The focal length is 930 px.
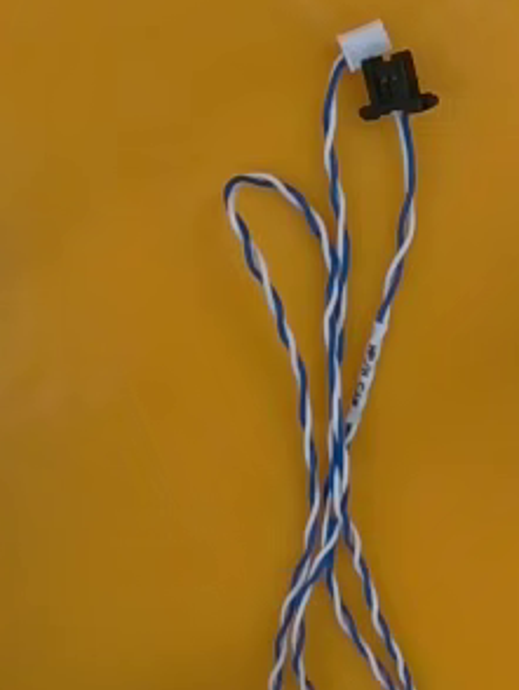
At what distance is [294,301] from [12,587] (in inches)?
3.27

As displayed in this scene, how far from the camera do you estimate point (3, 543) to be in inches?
7.56

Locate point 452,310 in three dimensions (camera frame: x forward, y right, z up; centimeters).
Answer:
(17.5, 3.7, 0.7)

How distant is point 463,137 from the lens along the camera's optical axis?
6.52 inches

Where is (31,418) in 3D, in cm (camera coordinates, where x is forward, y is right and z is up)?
(18.4, -4.3, -1.4)

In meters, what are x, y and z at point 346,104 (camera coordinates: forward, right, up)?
(0.165, 0.016, 0.043)

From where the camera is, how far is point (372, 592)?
0.191 m

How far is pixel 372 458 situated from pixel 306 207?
52 mm

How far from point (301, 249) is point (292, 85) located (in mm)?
30

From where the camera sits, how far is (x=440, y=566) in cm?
19.0

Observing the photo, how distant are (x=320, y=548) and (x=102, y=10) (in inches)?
4.31

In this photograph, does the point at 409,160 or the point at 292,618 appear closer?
the point at 409,160

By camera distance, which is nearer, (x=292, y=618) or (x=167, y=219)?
(x=167, y=219)

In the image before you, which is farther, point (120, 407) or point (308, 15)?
point (120, 407)

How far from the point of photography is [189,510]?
0.618 feet

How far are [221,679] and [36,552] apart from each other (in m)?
0.048

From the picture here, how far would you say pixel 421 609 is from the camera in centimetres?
19.3

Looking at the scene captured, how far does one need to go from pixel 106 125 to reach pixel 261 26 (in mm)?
32

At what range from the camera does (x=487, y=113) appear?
164 millimetres

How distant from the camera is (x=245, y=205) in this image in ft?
0.560

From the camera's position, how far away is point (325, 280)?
0.570ft
